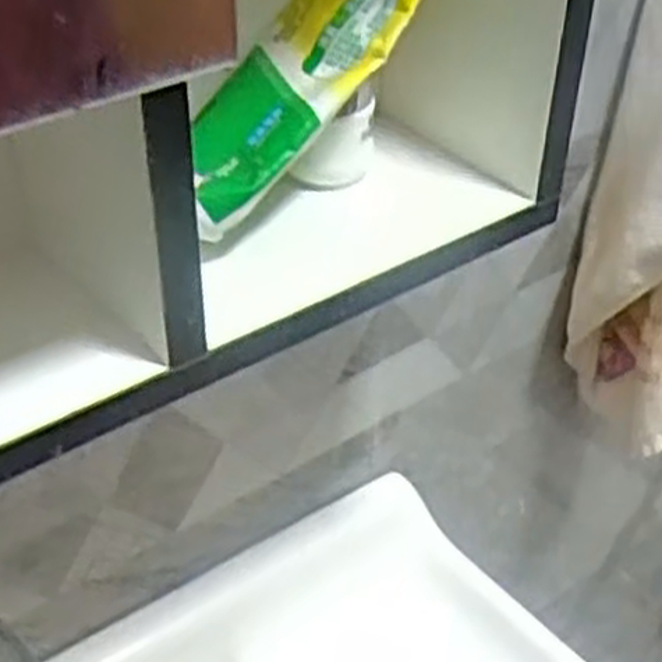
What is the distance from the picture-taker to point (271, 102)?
43.5 cm

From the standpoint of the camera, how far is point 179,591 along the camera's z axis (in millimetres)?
625

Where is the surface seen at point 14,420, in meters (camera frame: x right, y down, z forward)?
(-0.105, 0.030, 0.362)

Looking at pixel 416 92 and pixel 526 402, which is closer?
pixel 416 92

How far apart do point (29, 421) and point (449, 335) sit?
1.216ft

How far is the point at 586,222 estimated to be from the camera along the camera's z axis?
70.6cm

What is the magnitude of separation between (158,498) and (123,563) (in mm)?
42

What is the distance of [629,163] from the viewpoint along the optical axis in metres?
0.668

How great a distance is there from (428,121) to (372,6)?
9.3cm

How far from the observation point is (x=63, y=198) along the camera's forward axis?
0.416 m

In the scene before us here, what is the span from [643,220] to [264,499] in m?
0.280

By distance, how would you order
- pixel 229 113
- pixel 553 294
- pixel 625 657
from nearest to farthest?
pixel 229 113, pixel 553 294, pixel 625 657

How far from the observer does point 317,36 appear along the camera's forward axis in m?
0.440

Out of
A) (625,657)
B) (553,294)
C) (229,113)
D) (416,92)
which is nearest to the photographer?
(229,113)

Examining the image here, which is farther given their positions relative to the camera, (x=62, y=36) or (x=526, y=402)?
(x=526, y=402)

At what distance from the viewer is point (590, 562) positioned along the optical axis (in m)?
1.015

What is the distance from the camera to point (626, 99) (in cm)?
65.0

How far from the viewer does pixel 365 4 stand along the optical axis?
1.447ft

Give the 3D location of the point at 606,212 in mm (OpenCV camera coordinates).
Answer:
(174, -74, 685)

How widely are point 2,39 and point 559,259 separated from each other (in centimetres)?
36.7

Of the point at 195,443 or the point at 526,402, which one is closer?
the point at 195,443

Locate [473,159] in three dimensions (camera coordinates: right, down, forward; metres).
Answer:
(0.070, -0.084, 0.535)
